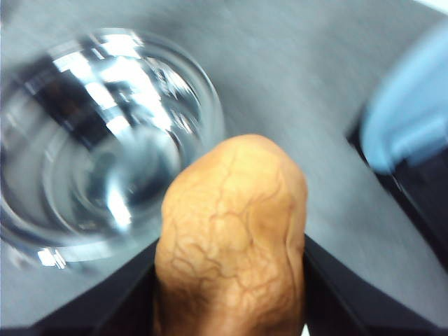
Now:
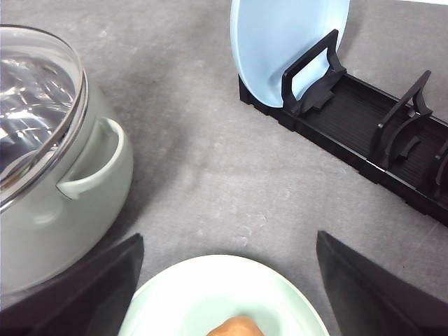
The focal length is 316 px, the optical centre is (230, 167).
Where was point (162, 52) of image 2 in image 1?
[277, 50]
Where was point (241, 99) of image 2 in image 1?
[344, 135]
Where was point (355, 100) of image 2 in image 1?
out of view
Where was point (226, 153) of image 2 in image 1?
[313, 191]
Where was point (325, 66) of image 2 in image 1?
out of view
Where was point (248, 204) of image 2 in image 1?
hidden
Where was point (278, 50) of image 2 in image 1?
[408, 110]
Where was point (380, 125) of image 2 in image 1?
out of view
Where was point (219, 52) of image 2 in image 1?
[337, 68]
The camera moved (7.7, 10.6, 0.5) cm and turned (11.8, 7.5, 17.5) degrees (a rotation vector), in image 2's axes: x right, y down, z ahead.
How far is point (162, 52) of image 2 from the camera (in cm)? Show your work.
Same point in image 1: (277, 50)
Lens distortion: small
Without the rotation = (277, 50) rotated by (-11.8, -7.5, -17.5) degrees = (209, 117)
Shift in y = 117 − 52 = 65 px
Pixels from centre = 117 − 167 = -50 px
Depth = (focal length × move down − pixels from centre × move ahead) ÷ shift = (316 × 10.6 − (-50) × 0.5) ÷ 65 = (3349.6 − (-25)) ÷ 65 = 3374.6 ÷ 65 = 51.9 cm
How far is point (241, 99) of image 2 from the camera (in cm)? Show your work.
Same point in image 1: (344, 135)
Lens distortion: small
Without the rotation = (344, 135) rotated by (-11.8, -7.5, -17.5) degrees = (294, 174)
Shift in y = 174 − 99 = 75 px
Pixels from centre = 174 − 167 = 7 px
Depth = (focal length × move down − pixels from centre × move ahead) ÷ shift = (316 × 10.6 − 7 × 0.5) ÷ 75 = (3349.6 − 3.5) ÷ 75 = 3346.1 ÷ 75 = 44.6 cm
